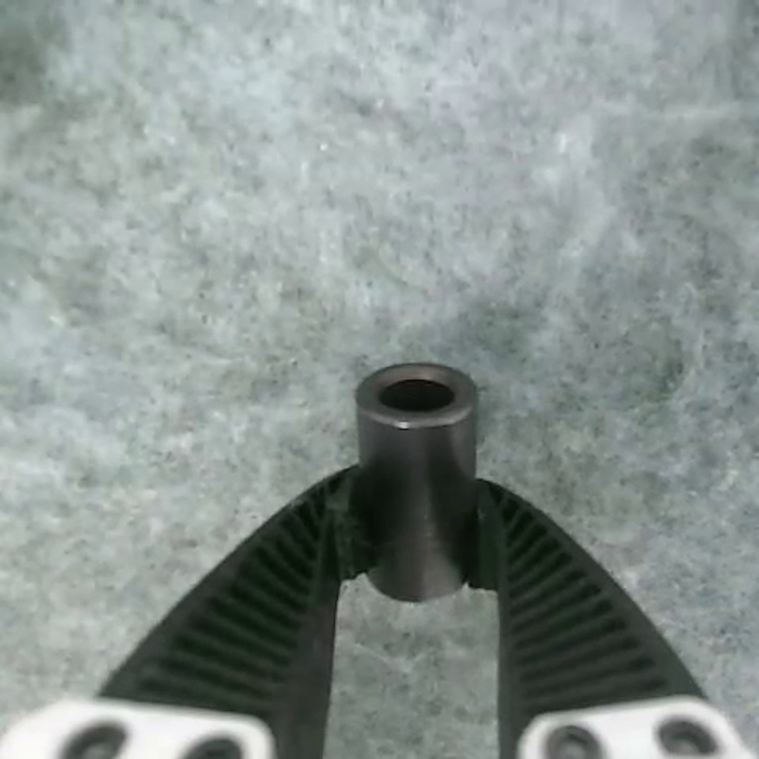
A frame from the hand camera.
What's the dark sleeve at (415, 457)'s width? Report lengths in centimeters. 1.8
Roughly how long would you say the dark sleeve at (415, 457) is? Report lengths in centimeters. 4.0
